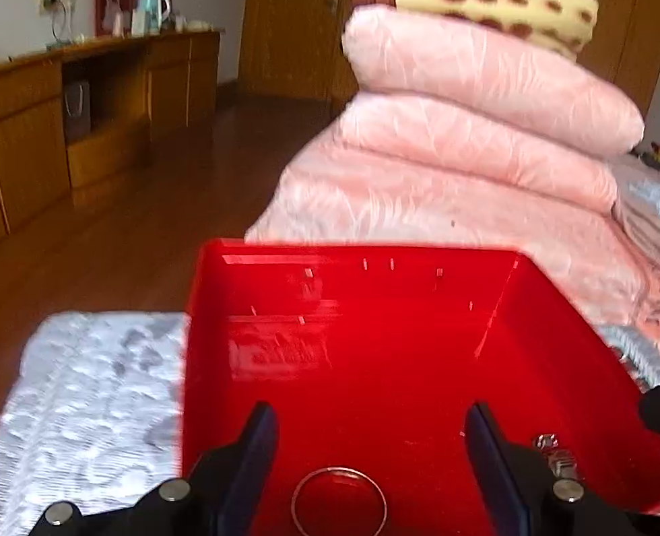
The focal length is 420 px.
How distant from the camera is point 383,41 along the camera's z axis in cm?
71.4

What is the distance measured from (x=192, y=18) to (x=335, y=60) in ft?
4.40

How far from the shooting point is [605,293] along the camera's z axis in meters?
0.62

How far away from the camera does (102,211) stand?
1450mm

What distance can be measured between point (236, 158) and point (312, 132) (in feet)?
2.39

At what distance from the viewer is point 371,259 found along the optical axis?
0.30 m

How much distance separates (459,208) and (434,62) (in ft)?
0.96

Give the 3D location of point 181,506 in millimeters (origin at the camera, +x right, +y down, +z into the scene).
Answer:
(-30, 45, 67)

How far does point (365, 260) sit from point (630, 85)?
138.42 inches

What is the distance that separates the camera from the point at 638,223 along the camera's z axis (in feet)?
2.37

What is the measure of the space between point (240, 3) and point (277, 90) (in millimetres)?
994

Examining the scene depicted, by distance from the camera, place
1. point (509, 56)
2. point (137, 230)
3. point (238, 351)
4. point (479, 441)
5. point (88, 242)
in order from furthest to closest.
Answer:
1. point (137, 230)
2. point (88, 242)
3. point (509, 56)
4. point (238, 351)
5. point (479, 441)

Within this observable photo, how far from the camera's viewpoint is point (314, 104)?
339.5cm

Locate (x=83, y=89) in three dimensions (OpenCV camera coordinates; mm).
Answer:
(-1062, -780, 1429)

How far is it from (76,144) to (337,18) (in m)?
2.69

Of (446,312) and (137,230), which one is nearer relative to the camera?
(446,312)

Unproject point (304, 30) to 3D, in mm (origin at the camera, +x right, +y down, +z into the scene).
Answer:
(-279, -2179, 3355)

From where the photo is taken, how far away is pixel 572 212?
2.527 feet

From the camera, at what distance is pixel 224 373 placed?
0.846 ft

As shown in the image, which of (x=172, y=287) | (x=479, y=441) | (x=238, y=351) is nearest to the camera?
(x=479, y=441)

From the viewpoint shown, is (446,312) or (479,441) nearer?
(479,441)

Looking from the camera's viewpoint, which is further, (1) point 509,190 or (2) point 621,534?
(1) point 509,190

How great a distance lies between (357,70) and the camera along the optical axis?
80.1 centimetres
